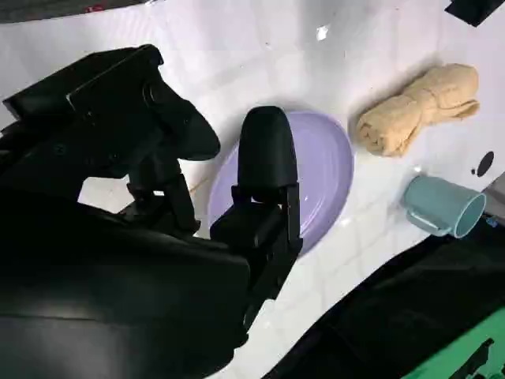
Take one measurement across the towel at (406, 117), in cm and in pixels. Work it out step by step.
Real size: about 16.2 cm
Edge pixels: (361, 143), (478, 77)
Apparent size = sqrt((478 - 361)^2 + (143 - 77)^2) = 134 px
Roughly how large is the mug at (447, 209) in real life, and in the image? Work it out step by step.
Real size: about 12.0 cm
Edge pixels: (404, 194), (476, 220)
Apparent size = sqrt((476 - 404)^2 + (220 - 194)^2) = 77 px
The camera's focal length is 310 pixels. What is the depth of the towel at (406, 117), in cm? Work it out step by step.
Distance = focal length * real size / apparent size = 310 * 16.2 / 134 = 37.5 cm
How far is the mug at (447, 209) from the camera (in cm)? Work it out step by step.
Distance = focal length * real size / apparent size = 310 * 12.0 / 77 = 48.3 cm
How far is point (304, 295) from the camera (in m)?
0.46
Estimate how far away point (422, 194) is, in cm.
46.5
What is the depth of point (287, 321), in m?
0.47
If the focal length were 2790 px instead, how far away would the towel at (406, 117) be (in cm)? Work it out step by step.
Distance = focal length * real size / apparent size = 2790 * 16.2 / 134 = 337.3 cm
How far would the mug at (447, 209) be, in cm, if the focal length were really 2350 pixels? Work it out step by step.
Distance = focal length * real size / apparent size = 2350 * 12.0 / 77 = 366.2 cm
